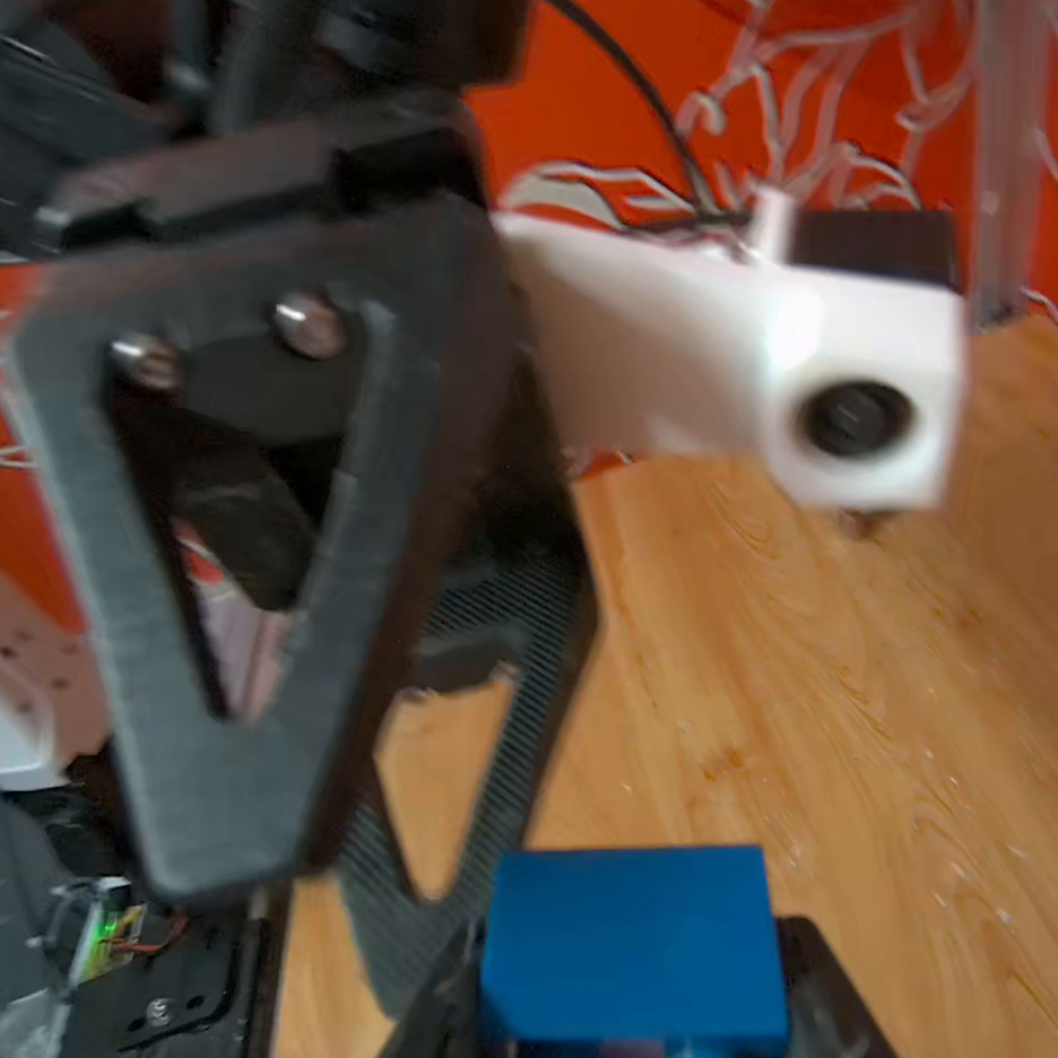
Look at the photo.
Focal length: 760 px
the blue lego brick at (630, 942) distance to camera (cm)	8
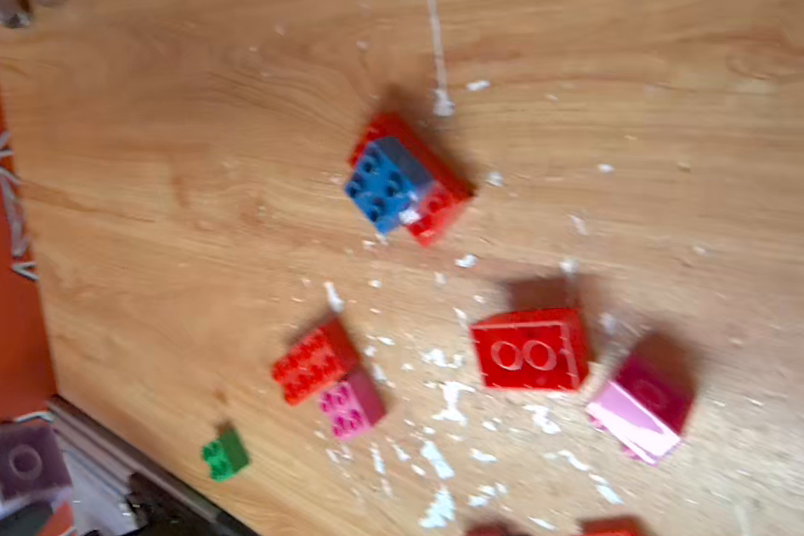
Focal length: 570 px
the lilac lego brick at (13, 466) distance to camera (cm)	24
